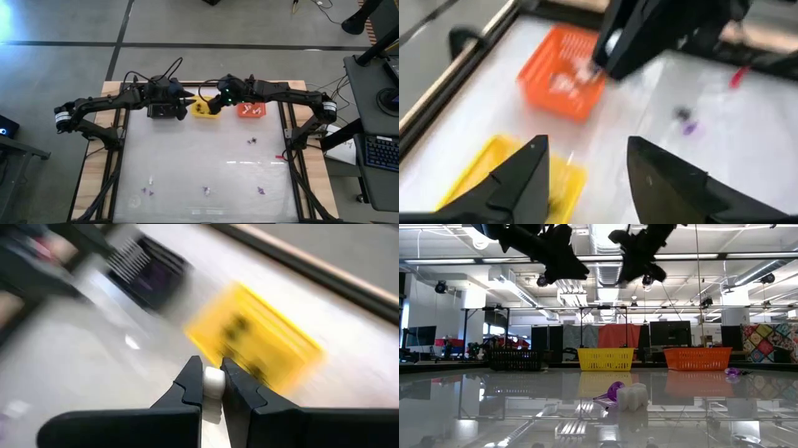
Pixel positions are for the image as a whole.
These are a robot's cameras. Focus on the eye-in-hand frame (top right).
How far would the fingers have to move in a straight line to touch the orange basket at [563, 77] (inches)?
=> Roughly 15.1 in.
